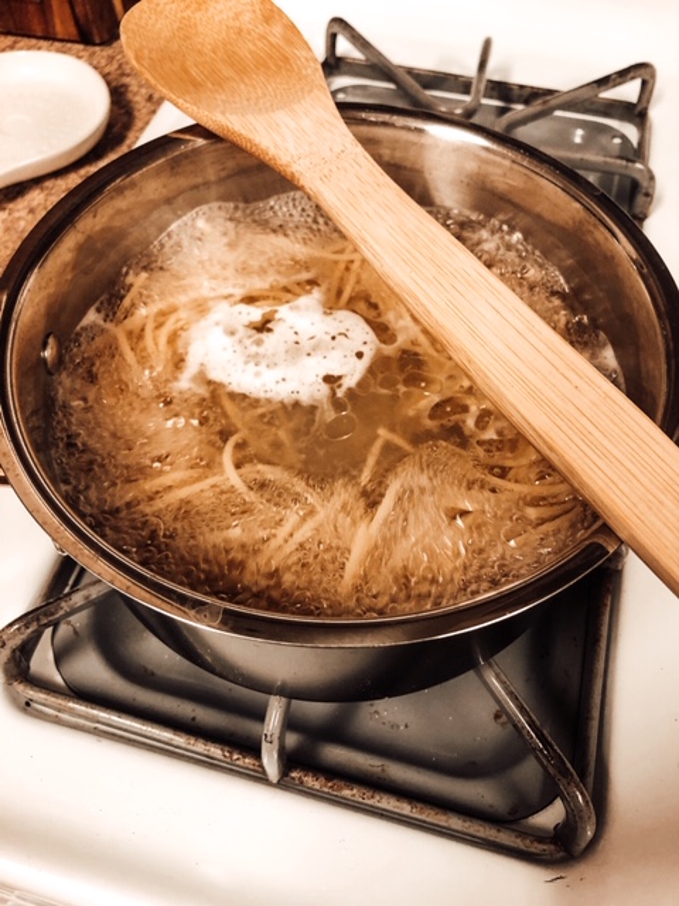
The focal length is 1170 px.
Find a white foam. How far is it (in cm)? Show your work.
Location: (280, 350)
Edge pixels: (188, 348), (375, 350)
Apparent size = √((375 − 188)² + (350 − 348)²) = 187 px
Physical size ≈ 8.7 cm
Distance = focal length × physical size ÷ apparent size = 1170 × 8.7 ÷ 187 = 54.4 cm
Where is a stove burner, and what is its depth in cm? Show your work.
Location: (518, 112)
Edge pixels: (326, 55), (648, 149)
Apparent size = √((648 − 326)² + (149 − 55)²) = 335 px
Physical size ≈ 18.2 cm
Distance = focal length × physical size ÷ apparent size = 1170 × 18.2 ÷ 335 = 63.6 cm
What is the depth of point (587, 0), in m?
0.69
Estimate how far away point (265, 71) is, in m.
0.52
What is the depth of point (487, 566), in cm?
47.1
